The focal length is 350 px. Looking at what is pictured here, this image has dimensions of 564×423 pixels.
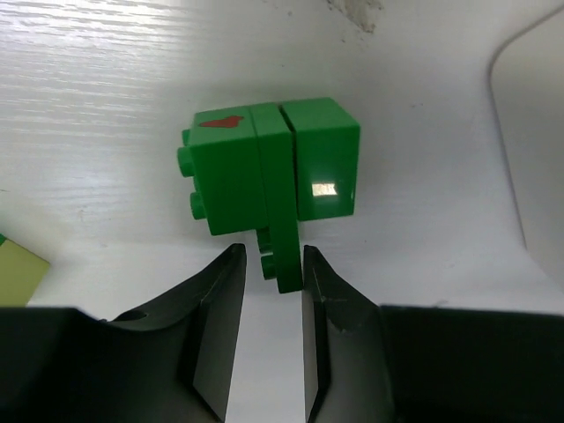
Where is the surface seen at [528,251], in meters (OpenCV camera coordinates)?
(0.126, 0.019, 0.176)

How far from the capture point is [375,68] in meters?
0.122

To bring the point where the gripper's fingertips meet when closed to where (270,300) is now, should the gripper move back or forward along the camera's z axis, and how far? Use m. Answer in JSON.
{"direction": "forward", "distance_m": 0.025}

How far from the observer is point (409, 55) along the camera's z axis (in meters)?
0.121

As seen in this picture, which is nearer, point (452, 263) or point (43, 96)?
point (43, 96)

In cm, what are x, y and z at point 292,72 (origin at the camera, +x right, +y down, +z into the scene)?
(0.3, -4.9, 11.8)

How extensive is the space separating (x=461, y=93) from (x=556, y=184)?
4.6 centimetres

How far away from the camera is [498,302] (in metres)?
0.206

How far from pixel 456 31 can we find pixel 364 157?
2.10 inches

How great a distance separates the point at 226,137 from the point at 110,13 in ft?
0.169

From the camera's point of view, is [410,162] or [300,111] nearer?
[300,111]

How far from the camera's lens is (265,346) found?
0.194m

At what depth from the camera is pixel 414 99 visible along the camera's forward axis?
0.130 meters

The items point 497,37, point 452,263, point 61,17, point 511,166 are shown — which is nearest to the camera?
point 61,17

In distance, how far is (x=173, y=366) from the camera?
0.063 meters

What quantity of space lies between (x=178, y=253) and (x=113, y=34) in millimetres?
86

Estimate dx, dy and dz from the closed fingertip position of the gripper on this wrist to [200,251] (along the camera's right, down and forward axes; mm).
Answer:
(-30, 0, 2)

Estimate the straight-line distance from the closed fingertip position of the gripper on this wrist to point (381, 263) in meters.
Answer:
0.061

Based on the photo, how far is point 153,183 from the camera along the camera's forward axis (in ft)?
0.432

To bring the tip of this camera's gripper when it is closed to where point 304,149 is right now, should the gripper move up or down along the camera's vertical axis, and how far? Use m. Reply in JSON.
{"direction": "up", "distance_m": 0.036}

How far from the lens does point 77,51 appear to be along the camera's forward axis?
0.344 ft

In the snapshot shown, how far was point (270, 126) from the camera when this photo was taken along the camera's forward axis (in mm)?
101

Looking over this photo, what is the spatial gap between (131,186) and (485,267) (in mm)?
181

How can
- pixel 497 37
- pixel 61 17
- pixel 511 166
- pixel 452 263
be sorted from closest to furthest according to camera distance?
pixel 61 17, pixel 497 37, pixel 511 166, pixel 452 263

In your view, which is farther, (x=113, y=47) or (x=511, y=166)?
(x=511, y=166)

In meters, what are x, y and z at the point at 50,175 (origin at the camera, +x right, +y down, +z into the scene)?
(-0.084, -0.014, 0.124)

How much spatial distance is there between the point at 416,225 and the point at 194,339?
12.2 centimetres
